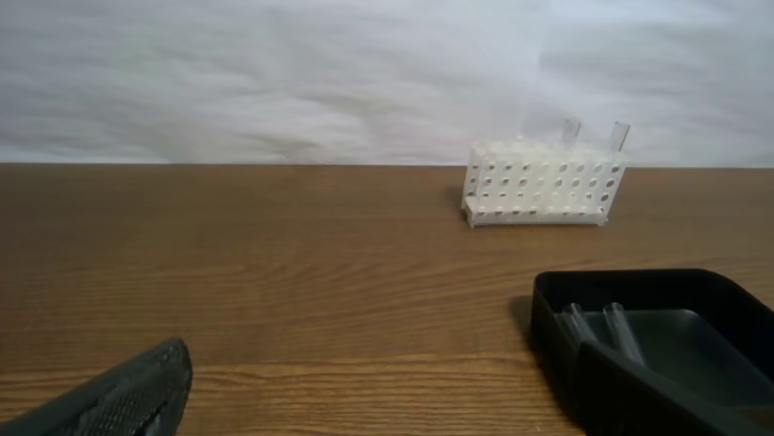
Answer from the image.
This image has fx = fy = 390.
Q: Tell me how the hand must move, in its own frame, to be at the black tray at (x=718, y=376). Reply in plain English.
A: The gripper-frame move from the fingertips to the black tray at (x=718, y=376) is 257 millimetres right, 172 millimetres down and 164 millimetres forward.
